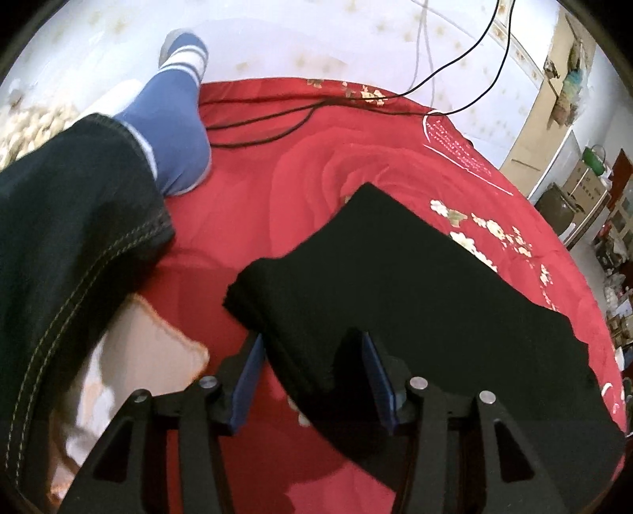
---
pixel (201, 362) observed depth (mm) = 105
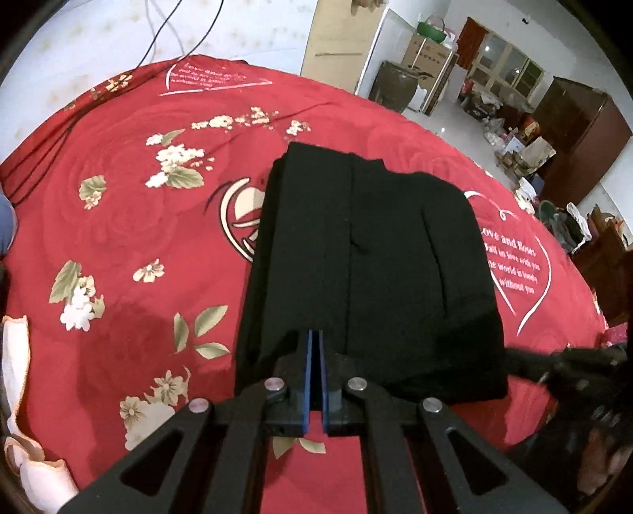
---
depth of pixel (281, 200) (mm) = 162
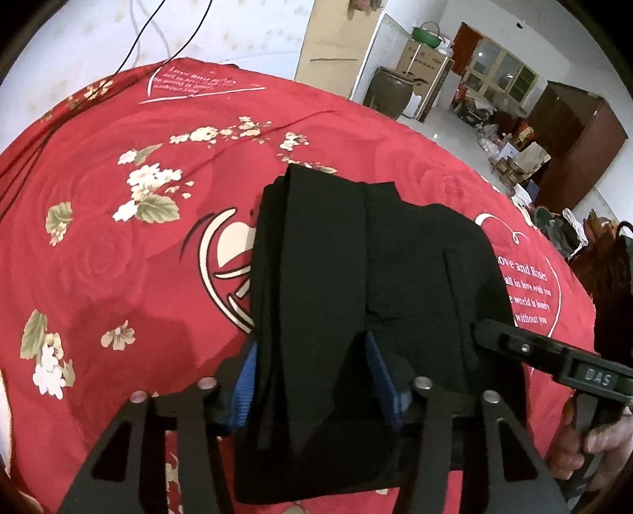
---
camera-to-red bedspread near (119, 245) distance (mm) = 128
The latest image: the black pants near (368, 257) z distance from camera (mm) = 142
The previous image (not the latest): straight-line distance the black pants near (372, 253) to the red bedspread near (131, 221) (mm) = 192
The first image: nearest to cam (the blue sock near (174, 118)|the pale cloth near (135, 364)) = pale cloth
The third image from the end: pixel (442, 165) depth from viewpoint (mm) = 268
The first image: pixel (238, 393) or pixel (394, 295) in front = pixel (238, 393)
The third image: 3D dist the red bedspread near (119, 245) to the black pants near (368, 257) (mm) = 167
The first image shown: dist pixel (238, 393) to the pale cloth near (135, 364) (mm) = 73
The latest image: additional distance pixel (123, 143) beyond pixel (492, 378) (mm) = 57
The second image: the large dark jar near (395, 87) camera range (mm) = 1335
